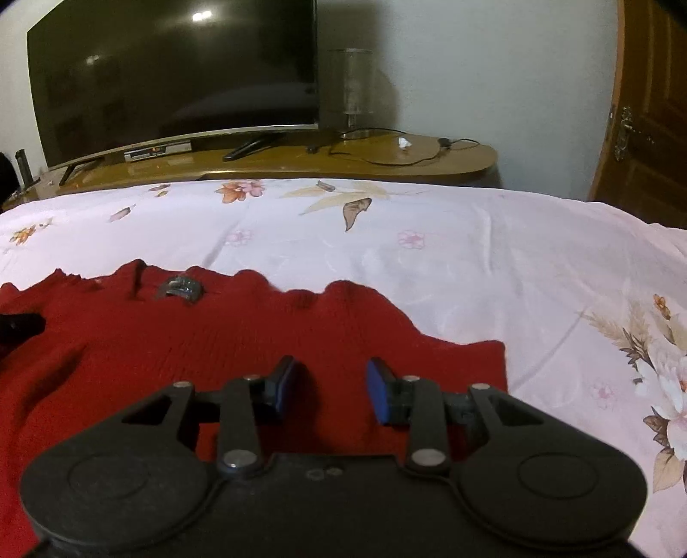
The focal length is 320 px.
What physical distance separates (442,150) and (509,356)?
0.76m

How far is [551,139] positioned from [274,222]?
1.06 m

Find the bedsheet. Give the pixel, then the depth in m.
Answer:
(472,240), 0.275 m

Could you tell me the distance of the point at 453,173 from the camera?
0.66 m

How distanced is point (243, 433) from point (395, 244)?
0.23m

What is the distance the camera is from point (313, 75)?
25.40 inches

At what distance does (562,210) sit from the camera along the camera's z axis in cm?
33.2

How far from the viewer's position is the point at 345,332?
15.5cm

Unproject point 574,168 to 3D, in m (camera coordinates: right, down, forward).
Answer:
(0.875, -0.443, 0.864)

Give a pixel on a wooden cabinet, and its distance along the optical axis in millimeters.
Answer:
(386, 163), 684 millimeters

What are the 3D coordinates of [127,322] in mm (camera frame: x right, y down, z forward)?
(-120, 19, 157)

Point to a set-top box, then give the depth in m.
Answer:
[157, 150], 0.831 m

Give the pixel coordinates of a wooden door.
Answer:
[649,112]

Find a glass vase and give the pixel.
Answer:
[349,86]

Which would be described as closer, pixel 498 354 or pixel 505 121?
pixel 498 354

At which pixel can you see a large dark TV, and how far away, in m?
(172, 74), 0.654 m

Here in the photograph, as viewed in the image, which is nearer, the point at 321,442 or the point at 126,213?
the point at 321,442

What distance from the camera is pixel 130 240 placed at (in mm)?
292

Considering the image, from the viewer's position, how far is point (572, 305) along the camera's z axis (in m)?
0.21

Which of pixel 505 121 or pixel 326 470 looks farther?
pixel 505 121

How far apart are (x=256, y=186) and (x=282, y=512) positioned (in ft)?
1.24

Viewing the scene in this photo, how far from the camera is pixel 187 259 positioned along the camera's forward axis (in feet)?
0.86

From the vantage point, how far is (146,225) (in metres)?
0.31
